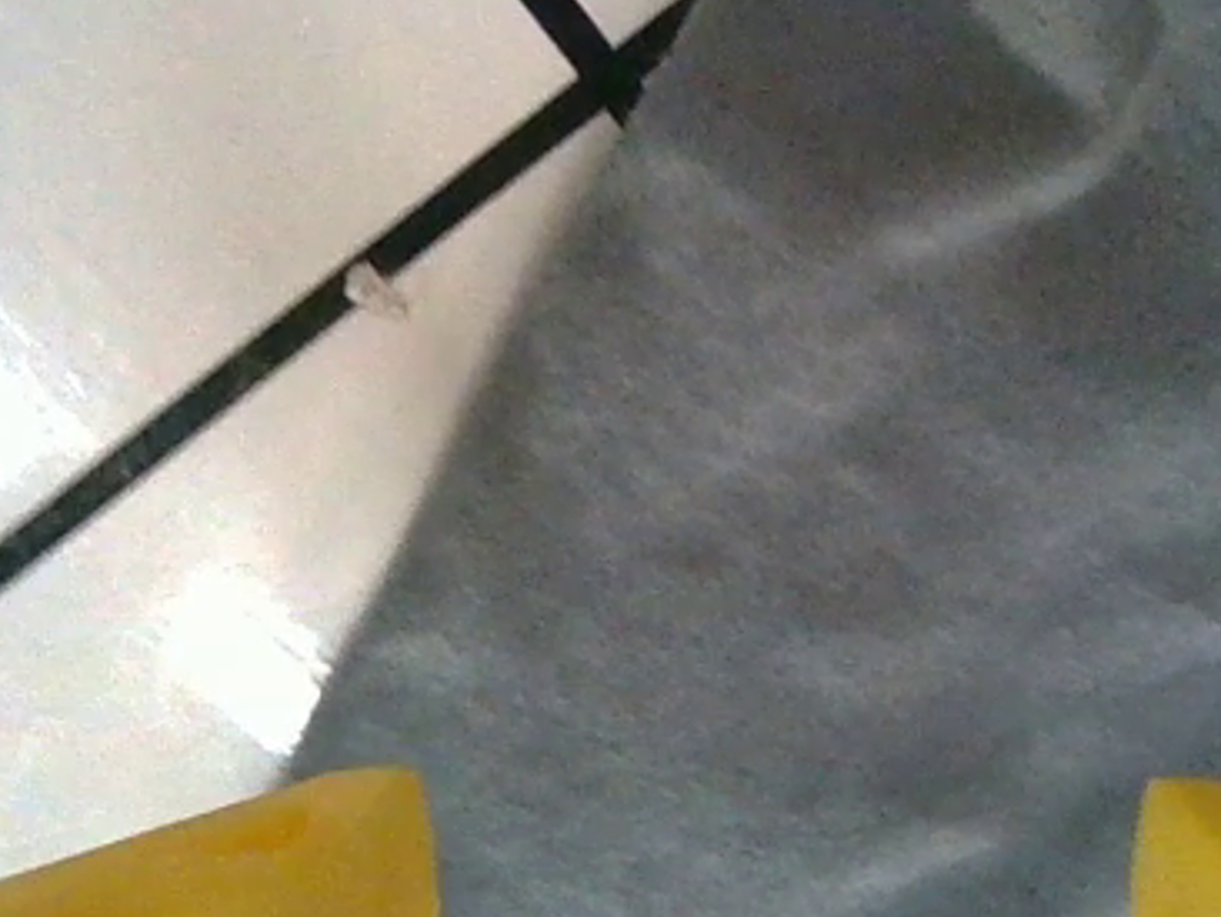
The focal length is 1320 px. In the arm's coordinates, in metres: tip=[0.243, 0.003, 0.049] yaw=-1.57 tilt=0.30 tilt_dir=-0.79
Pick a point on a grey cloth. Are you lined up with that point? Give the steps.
Grey cloth: at (1189, 285)
Going straight down, the gripper lands at: (690, 588)
Error right in the image ≈ 0.052 m
Error up in the image ≈ 0.030 m
Image right, in the arm's axes = (cos(yaw), sin(yaw)) = (cos(-1.57), sin(-1.57)) = (0.001, -1.000)
Image up, in the arm's axes = (-sin(yaw), cos(yaw)) = (1.000, 0.001)
Move = error right · image right + error up · image up = 0.052 · (0.001, -1.000) + 0.030 · (1.000, 0.001) = (0.030, -0.052) m
Target = tip + move = (0.243, 0.003) + (0.030, -0.052) = (0.273, -0.049) m
Length of the move = √(0.030² + (-0.052)²) = 0.060 m
Lined up (within 0.02 m)? 0.060 ≥ 0.02, so no
